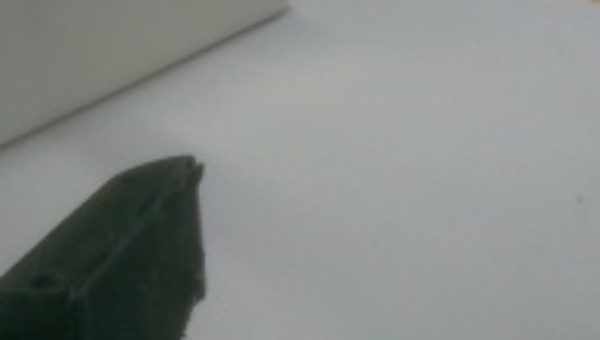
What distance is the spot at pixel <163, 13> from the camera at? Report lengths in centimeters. 40.2 centimeters
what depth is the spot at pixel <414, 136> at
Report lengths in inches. 12.9 inches
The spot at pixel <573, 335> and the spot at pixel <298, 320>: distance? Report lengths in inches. 3.9 inches
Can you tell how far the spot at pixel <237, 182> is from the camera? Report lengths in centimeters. 32.4 centimeters
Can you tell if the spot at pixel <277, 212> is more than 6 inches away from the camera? yes
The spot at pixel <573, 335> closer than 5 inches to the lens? no
